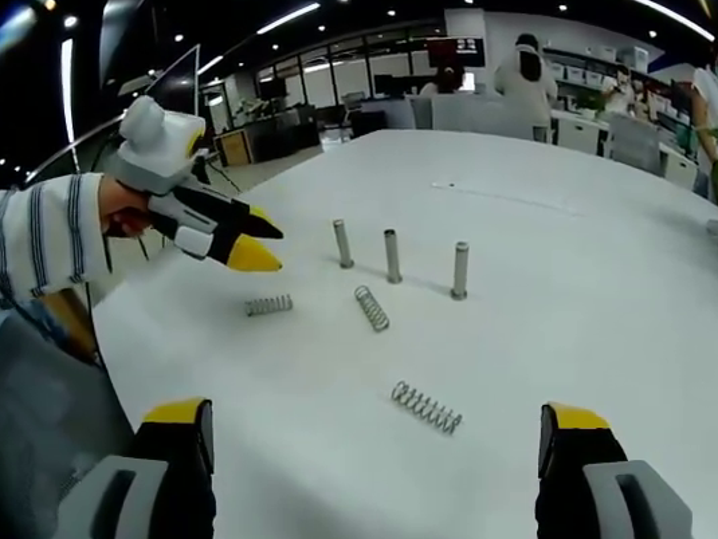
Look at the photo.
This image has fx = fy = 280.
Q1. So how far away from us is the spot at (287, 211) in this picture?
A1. roughly 510 mm

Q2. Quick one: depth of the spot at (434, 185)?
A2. roughly 510 mm

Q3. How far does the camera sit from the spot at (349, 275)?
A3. roughly 321 mm

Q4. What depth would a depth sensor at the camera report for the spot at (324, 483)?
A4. roughly 145 mm

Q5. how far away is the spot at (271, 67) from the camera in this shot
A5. roughly 4709 mm

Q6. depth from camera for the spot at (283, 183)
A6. roughly 673 mm

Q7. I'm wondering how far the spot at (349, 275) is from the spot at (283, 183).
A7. roughly 453 mm

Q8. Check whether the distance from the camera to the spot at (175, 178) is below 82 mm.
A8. no

